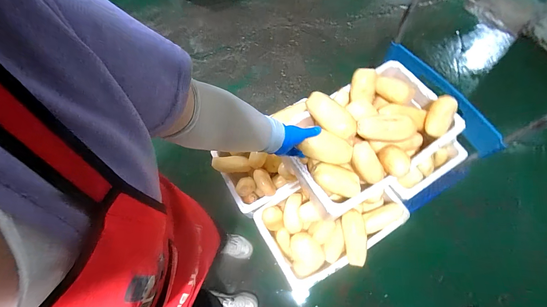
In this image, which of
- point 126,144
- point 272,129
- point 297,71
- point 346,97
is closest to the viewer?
point 126,144

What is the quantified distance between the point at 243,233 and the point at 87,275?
3.547 feet

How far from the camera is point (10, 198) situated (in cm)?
15.3

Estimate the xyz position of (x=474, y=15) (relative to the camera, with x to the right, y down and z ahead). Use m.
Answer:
(1.359, -0.936, 1.742)

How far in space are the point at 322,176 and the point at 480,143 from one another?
650mm

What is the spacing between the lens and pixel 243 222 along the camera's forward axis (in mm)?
1246

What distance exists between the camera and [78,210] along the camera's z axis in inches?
7.15

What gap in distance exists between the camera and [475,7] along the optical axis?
1.739 m

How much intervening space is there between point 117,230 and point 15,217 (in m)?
0.062

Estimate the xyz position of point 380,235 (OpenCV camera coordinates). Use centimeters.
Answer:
(36.1, 27.8, 87.0)

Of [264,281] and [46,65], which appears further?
[264,281]

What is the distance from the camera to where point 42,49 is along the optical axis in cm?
16.4

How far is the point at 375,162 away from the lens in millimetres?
674

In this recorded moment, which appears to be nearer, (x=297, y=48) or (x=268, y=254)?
(x=268, y=254)

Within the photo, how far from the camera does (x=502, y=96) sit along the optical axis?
185.4 cm

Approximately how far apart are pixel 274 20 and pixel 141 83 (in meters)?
1.688

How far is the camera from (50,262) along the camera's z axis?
174 mm

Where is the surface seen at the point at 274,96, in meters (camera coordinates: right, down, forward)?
(0.007, -0.340, 1.547)

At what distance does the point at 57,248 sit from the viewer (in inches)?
6.94

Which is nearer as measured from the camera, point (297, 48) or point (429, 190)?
point (429, 190)

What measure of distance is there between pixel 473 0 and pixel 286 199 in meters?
1.957

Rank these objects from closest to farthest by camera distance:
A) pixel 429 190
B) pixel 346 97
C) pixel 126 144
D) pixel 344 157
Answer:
pixel 126 144 < pixel 344 157 < pixel 346 97 < pixel 429 190
